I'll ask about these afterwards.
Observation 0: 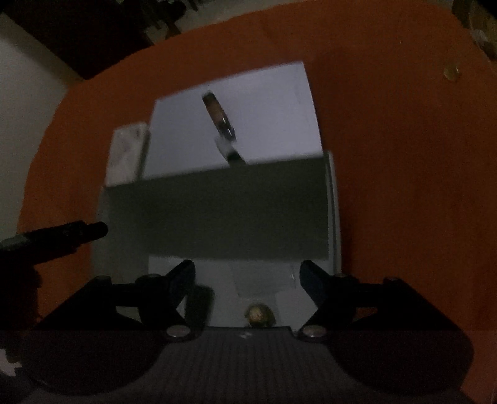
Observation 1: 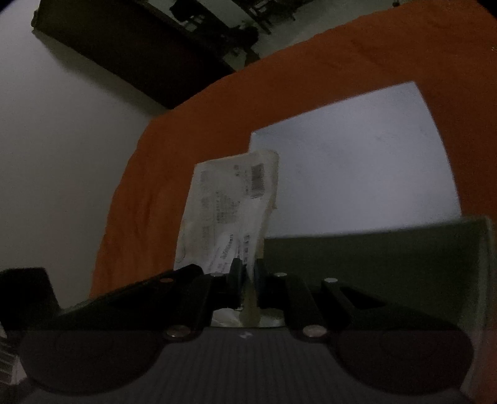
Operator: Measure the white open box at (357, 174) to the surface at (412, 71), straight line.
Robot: 9.4 inches.
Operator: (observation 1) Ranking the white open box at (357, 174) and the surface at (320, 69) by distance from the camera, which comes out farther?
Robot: The surface at (320, 69).
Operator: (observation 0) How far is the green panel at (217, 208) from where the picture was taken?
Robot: 15.5 inches.
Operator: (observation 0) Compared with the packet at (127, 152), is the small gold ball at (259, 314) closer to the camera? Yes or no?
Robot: Yes.
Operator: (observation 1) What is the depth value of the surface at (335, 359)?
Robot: 1.8 inches.
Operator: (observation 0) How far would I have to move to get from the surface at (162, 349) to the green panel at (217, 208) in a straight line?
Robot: 13.8 inches.
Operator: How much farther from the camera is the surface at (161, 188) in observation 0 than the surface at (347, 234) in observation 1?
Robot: 3.8 inches.
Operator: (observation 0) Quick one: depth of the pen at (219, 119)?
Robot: 15.1 inches.
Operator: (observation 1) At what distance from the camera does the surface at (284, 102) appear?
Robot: 17.3 inches.
